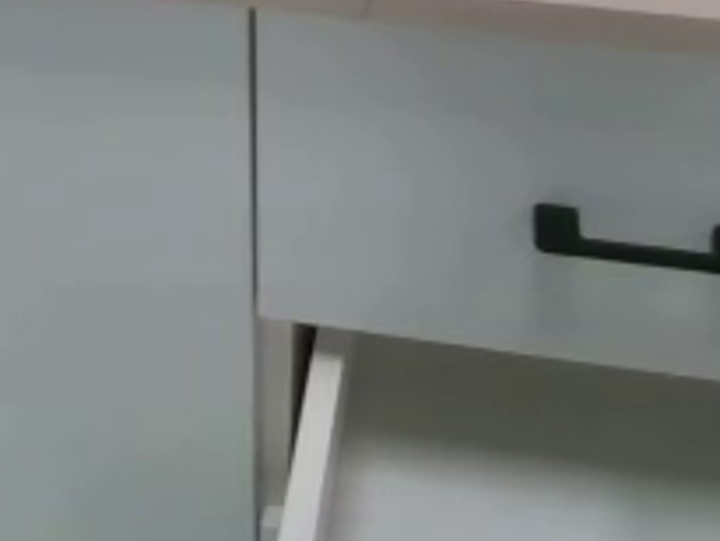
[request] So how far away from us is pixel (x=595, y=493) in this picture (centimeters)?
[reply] Its depth is about 78.3 centimeters.
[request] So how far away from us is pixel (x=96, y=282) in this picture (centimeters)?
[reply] Its depth is about 62.9 centimeters.
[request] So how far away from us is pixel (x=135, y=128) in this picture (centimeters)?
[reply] Its depth is about 54.1 centimeters.
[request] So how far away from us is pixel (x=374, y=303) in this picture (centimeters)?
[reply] Its depth is about 61.6 centimeters.
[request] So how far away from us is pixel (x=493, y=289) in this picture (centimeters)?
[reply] Its depth is about 59.9 centimeters.
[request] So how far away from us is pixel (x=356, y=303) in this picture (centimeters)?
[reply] Its depth is about 61.8 centimeters.
